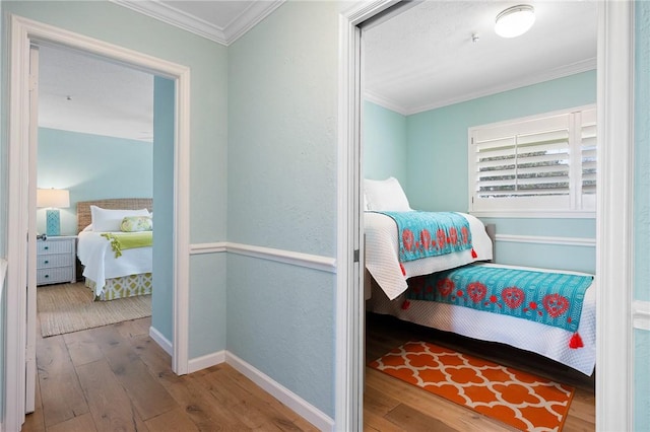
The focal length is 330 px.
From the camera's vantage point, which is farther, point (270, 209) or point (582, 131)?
point (582, 131)

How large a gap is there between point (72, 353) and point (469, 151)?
13.9 ft

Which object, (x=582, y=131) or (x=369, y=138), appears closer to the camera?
(x=582, y=131)

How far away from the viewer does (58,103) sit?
4.27 meters

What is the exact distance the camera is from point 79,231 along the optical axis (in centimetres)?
568

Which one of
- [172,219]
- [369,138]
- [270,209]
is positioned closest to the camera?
[270,209]

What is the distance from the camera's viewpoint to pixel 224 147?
250 cm

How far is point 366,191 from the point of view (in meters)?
3.13

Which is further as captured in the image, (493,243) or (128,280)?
(128,280)

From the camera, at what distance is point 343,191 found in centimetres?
164

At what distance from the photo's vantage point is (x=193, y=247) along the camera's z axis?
2330mm

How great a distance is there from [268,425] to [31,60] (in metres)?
2.37

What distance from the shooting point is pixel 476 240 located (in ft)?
10.6

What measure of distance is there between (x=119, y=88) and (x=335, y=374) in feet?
12.7

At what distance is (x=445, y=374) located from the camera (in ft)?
7.60

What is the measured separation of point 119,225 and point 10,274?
13.9 feet

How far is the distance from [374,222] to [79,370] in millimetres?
2295

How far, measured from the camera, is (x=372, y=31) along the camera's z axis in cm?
254

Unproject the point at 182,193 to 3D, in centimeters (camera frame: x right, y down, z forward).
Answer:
(-98, -16, 229)

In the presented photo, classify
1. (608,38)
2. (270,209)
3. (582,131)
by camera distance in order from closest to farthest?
(608,38) < (270,209) < (582,131)

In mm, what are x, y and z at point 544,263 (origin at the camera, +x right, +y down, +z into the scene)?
(2166, 465, 3277)

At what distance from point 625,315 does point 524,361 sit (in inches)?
78.7

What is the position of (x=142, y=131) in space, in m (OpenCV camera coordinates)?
(-3.09, -1.44, 5.65)
